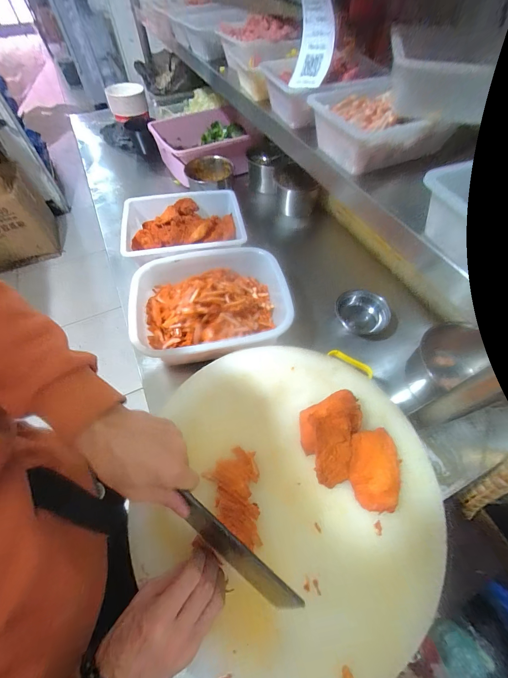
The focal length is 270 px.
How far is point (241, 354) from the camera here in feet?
1.565

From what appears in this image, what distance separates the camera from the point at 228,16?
69.8 cm

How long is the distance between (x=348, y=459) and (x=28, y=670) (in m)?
0.373

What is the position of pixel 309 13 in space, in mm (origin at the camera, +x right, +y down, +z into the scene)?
(82, -480, 393)

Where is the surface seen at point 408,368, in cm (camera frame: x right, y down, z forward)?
(33.4, 6.4, 57.5)

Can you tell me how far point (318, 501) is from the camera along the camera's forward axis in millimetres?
360

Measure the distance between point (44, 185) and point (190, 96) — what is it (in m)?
1.641

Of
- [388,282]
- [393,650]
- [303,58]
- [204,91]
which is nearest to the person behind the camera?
[393,650]

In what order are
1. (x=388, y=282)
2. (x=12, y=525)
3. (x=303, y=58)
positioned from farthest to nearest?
(x=388, y=282), (x=303, y=58), (x=12, y=525)

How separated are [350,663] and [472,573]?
0.471 m

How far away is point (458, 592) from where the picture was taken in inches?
21.59

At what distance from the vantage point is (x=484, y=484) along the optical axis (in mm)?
549

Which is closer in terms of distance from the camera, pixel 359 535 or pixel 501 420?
pixel 359 535

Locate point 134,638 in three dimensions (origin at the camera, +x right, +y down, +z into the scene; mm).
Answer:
(-104, 261, 232)

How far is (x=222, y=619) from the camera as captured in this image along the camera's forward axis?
29.6 centimetres

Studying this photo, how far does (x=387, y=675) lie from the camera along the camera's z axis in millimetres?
273

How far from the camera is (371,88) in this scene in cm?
41.7

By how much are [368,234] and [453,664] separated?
993 millimetres

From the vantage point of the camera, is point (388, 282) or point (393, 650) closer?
point (393, 650)

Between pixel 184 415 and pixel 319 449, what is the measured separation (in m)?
0.209

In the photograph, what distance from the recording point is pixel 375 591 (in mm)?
304

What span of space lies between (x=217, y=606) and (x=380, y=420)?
0.309m

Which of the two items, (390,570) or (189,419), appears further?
(189,419)
